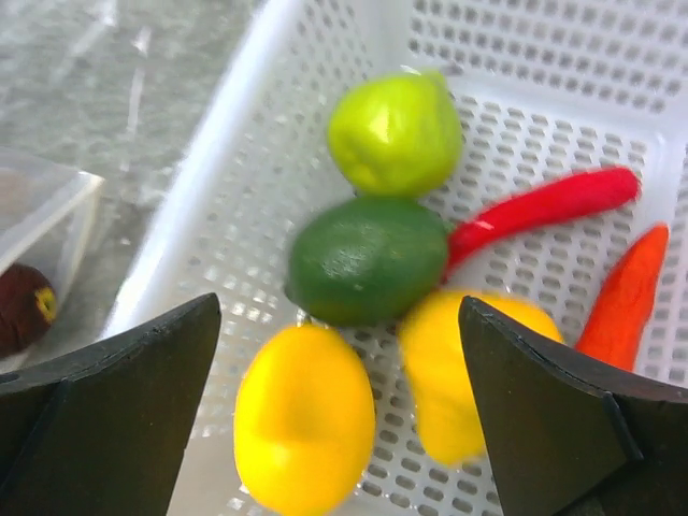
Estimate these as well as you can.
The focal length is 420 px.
How far does the white basket @ 247,97 lie from the point of view of this shot? Reply in plain English. In this image, the depth of the white basket @ 247,97 is roughly 18.3 centimetres.
Which is farther out, point 70,345 or point 549,396? Reply in plain English. In this photo, of point 70,345 and point 549,396, the more distant one is point 70,345.
Estimate the distance that separates the white basket @ 247,97 and point 366,117. Reply in plain English. The white basket @ 247,97 and point 366,117 sit about 6.2 centimetres from each other.
From the camera's point of view, which is nearer: point 167,108 or point 240,133? Reply in plain English. Measured from the camera, the closer of point 167,108 and point 240,133 is point 240,133.
Range to point 366,117? Reply in plain English. In this image, the depth of point 366,117 is roughly 21.6 centimetres.
Are the camera and point 97,255 separated by more than 10 centimetres? Write 1 for yes and 0 for no. 1
